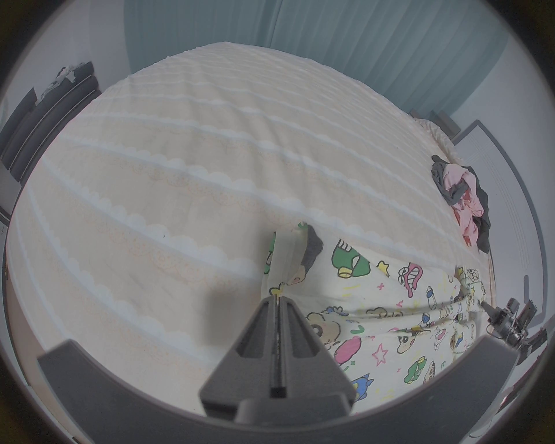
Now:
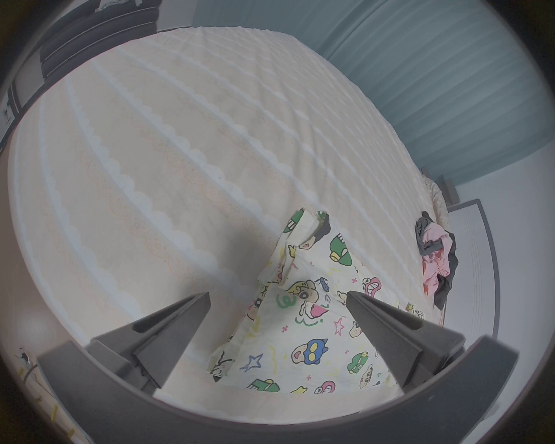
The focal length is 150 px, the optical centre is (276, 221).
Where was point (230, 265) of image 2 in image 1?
[210, 339]
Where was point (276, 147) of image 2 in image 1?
[225, 162]
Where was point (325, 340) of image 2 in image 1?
[366, 375]
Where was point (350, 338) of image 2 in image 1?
[399, 355]
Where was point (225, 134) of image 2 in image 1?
[160, 179]
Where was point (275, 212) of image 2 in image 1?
[246, 249]
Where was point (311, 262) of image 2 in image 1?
[315, 294]
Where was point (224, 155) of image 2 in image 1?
[163, 206]
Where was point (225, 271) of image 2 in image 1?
[207, 348]
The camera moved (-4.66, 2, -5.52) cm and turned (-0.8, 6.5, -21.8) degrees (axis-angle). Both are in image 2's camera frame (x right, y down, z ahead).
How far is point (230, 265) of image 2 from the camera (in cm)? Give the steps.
Match in image 1: (210, 339)
Lens distortion: too large to triangulate
Estimated depth ~ 14.0 cm
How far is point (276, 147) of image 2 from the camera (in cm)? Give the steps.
Match in image 1: (225, 162)
Lens distortion: too large to triangulate
Estimated depth ~ 20.9 cm
